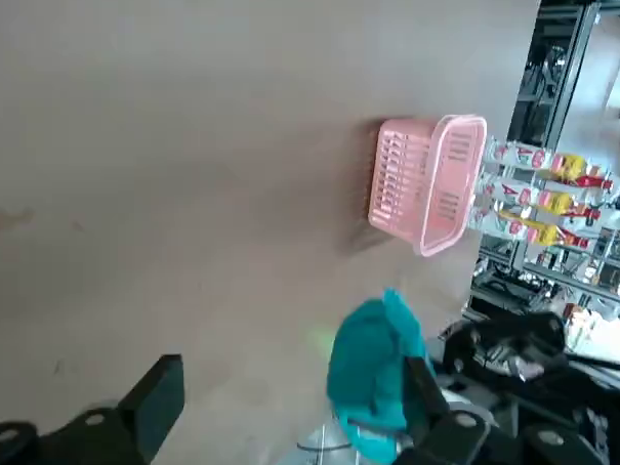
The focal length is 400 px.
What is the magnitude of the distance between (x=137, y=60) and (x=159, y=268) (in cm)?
26.7

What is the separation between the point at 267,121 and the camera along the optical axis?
23.95 inches

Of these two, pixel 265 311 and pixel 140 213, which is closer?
pixel 140 213

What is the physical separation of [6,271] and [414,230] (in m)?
0.650

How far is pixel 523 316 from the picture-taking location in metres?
0.212

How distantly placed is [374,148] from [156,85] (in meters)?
0.463

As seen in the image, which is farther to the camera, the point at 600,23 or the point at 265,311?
the point at 600,23

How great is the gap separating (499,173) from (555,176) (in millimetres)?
147

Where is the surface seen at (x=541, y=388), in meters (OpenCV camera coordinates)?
(0.112, 0.076, 0.189)

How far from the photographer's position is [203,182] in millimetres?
562

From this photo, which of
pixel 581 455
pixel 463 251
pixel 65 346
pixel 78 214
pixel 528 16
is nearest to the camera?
pixel 581 455

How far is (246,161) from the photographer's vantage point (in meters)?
0.603

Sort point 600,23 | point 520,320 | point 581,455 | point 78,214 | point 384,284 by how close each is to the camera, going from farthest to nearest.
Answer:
point 600,23 → point 384,284 → point 78,214 → point 520,320 → point 581,455

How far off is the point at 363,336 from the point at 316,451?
1.037 meters

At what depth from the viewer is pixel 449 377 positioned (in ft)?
0.632

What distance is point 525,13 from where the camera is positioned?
3.663 feet

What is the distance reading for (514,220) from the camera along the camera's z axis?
1.124 meters

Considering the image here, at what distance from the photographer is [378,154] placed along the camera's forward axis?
81.8 cm

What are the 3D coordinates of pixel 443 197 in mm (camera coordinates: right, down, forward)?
(304, -81, 903)

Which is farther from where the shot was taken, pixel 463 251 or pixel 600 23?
pixel 600 23

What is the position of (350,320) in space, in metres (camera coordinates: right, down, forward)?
(0.017, 0.037, 0.169)

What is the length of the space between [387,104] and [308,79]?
231 millimetres

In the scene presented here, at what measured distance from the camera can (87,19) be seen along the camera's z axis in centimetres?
40.8
